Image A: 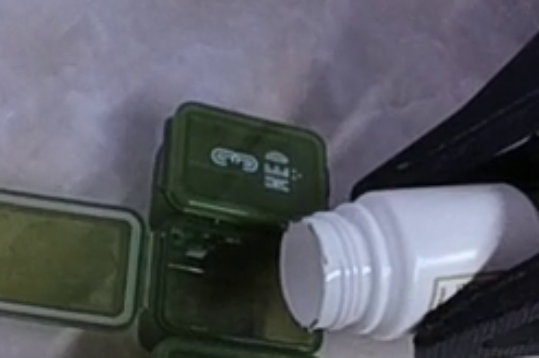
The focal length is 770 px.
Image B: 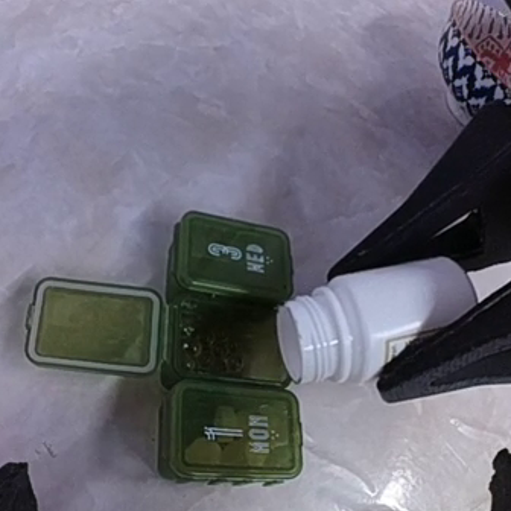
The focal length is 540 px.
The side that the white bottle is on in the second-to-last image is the right.
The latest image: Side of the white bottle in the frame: right.
